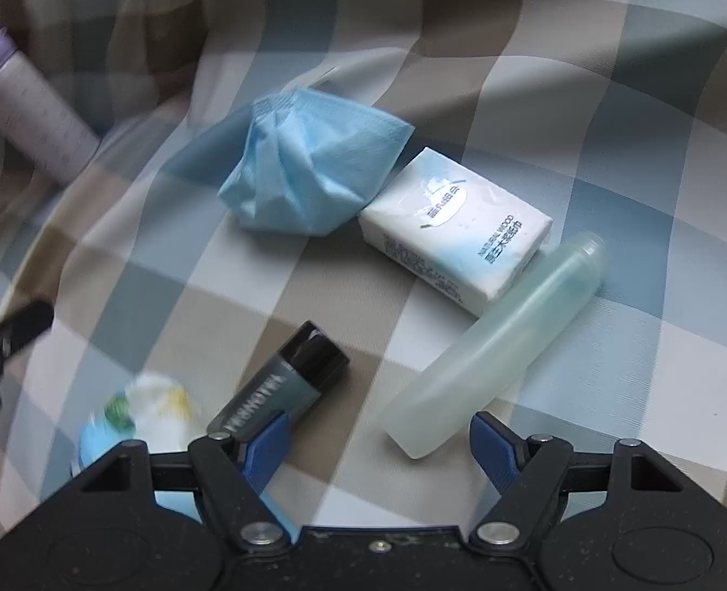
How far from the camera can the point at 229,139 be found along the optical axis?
222 millimetres

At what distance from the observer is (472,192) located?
16.9 centimetres

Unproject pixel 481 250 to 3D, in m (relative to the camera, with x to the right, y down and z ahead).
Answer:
(0.048, -0.019, 0.159)

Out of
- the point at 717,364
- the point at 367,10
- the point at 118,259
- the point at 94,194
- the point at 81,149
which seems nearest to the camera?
the point at 717,364

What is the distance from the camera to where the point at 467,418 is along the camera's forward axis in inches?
5.83

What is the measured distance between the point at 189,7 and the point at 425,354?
309 mm

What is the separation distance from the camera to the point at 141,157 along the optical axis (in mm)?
273

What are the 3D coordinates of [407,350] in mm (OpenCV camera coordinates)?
(20, 24, 177)

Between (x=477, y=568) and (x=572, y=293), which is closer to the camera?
(x=477, y=568)

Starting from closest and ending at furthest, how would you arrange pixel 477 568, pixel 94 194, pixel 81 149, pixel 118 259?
pixel 477 568 < pixel 118 259 < pixel 94 194 < pixel 81 149

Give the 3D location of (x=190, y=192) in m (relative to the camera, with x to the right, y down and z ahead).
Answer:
(-0.107, -0.064, 0.229)

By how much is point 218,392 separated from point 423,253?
11.9cm

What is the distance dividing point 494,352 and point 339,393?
0.071 m

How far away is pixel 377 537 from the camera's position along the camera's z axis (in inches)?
2.33

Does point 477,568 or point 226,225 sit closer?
point 477,568

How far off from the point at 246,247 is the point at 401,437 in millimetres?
131

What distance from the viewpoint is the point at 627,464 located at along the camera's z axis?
0.242 ft

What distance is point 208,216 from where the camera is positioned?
0.745 feet

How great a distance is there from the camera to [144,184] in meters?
0.233

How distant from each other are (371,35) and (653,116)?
0.565ft

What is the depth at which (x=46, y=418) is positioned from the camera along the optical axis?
0.205 m

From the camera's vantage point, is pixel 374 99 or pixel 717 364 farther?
pixel 374 99

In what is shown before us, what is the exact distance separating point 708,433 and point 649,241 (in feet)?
0.333
